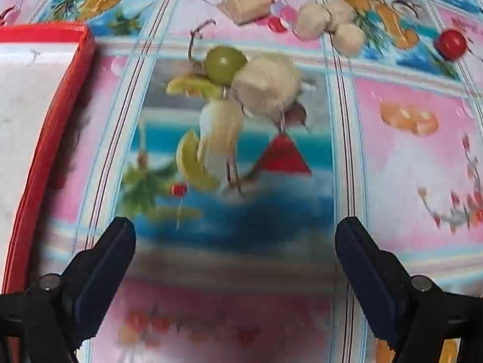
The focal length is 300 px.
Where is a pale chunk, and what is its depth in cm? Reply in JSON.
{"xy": [270, 87], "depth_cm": 15.8}
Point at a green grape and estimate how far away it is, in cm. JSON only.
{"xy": [225, 63], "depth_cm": 17.9}
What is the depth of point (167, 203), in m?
0.157
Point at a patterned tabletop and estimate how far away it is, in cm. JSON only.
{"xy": [385, 145], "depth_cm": 17.9}
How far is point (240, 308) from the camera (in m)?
0.132
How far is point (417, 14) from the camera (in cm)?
25.9
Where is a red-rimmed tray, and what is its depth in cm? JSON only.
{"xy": [64, 116], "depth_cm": 15.7}
